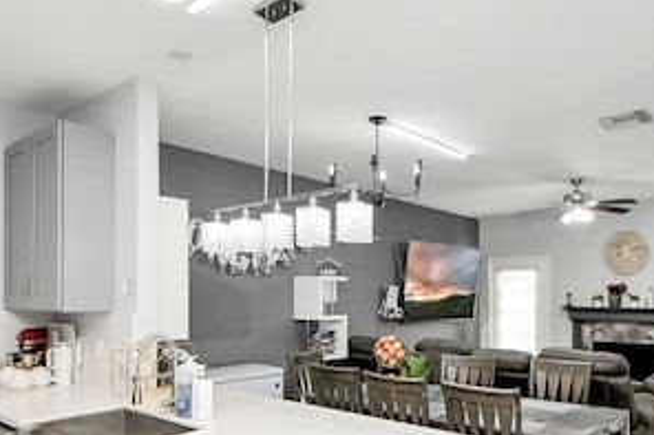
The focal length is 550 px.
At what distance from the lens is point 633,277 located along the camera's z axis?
6863 mm

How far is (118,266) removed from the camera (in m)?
3.33

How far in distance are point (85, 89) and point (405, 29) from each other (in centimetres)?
203

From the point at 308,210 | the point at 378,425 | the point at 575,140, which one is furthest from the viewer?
the point at 575,140

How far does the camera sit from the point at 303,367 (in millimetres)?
3783

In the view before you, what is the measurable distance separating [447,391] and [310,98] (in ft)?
6.60

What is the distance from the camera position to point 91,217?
131 inches

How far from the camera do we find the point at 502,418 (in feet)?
8.58

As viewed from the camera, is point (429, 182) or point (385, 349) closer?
point (385, 349)

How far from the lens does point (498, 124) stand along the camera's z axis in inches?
159

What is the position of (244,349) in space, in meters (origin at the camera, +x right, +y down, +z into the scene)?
(-0.75, 1.27, 5.05)

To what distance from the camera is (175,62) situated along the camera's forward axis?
3193 millimetres

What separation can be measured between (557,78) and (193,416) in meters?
2.69

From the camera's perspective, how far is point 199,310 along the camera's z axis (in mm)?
4743

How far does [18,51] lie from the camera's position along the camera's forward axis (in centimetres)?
308

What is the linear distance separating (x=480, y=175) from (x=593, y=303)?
9.72ft

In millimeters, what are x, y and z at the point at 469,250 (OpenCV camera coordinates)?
(2025, 512, 7527)

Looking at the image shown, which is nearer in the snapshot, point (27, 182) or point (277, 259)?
point (27, 182)

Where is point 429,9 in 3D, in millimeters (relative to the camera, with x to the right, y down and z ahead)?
(470, -890, 2540)

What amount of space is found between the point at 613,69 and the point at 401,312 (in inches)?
167

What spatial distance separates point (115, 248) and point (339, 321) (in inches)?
104

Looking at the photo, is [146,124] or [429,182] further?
[429,182]

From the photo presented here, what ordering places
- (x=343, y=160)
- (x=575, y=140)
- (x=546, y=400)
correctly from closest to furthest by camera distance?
(x=546, y=400) → (x=575, y=140) → (x=343, y=160)
